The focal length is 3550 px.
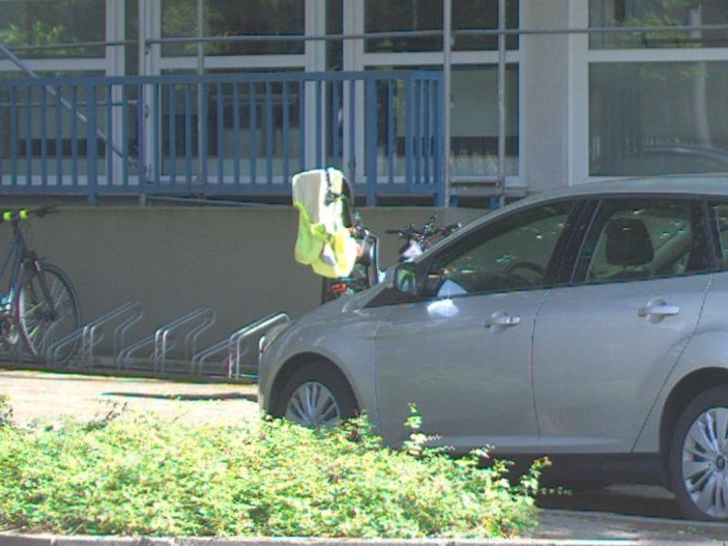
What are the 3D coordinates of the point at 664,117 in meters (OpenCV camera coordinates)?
(2.14, -1.10, 25.20)

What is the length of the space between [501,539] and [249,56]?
13.4 meters

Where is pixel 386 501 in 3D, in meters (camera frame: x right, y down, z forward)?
(0.09, 0.85, 13.32)

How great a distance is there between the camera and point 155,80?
88.2ft

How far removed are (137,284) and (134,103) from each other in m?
2.93

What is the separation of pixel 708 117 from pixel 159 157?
3.84m

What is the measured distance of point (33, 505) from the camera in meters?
13.6

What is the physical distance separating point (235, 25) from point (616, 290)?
11725 mm

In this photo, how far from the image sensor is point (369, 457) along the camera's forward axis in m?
13.9

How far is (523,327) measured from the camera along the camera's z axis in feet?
49.8

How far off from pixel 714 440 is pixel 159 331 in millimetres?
10622

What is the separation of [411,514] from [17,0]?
14.9m

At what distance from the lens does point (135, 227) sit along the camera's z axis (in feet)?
81.4

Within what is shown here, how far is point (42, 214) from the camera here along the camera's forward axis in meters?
23.7

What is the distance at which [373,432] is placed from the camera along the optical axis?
548 inches

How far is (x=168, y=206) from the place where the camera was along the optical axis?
2674 centimetres

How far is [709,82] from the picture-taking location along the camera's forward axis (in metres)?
24.5

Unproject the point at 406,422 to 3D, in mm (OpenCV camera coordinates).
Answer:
(188, 661, 15843)
